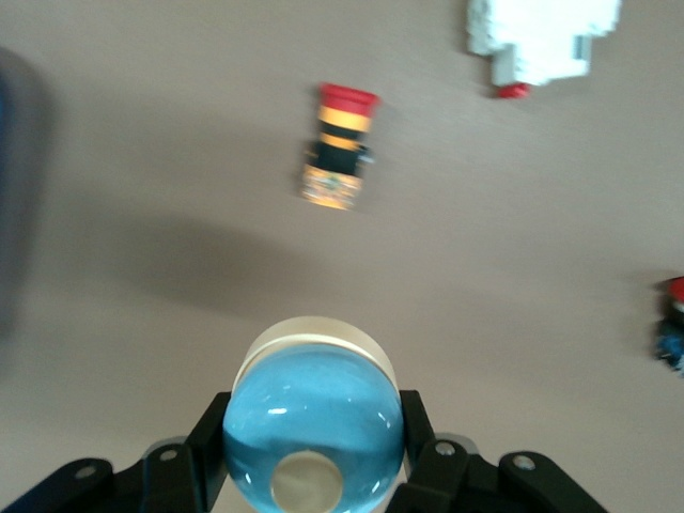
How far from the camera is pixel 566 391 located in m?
0.37

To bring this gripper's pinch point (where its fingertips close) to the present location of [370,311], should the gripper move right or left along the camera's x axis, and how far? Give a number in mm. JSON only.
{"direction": "right", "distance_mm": 32}

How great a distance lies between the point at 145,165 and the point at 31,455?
27.9 cm

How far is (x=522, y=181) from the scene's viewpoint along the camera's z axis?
30.8cm

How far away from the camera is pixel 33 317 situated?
1.037ft

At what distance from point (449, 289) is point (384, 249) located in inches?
2.50

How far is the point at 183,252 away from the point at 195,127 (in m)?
0.09

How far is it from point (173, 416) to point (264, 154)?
0.24m

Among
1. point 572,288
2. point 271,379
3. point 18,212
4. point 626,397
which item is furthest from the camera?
point 626,397

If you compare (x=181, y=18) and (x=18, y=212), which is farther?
(x=18, y=212)

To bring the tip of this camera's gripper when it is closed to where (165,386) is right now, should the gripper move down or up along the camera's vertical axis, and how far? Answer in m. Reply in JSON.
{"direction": "down", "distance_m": 0.047}

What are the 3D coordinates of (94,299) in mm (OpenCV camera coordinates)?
(-192, 32, 315)

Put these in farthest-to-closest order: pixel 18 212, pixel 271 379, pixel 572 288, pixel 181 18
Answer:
1. pixel 572 288
2. pixel 18 212
3. pixel 181 18
4. pixel 271 379

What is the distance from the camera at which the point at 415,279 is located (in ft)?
1.07

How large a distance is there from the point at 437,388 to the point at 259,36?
0.31m

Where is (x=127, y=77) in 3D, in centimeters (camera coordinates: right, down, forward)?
(-14.2, -11.8, 26.9)

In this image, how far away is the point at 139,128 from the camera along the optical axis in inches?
10.97

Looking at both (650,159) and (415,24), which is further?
(650,159)

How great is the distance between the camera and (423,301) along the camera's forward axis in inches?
13.11

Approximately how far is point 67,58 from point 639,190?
1.363 ft

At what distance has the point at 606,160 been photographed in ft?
1.01

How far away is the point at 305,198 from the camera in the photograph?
0.30 m

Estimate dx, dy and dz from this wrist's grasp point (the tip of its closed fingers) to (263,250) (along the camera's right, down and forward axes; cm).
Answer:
(-5.0, -6.5, 14.7)

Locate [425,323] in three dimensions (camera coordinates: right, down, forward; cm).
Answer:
(6.7, 5.3, 33.9)

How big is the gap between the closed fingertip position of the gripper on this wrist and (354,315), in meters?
0.17

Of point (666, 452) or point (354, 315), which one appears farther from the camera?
point (666, 452)

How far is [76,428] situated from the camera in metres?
0.35
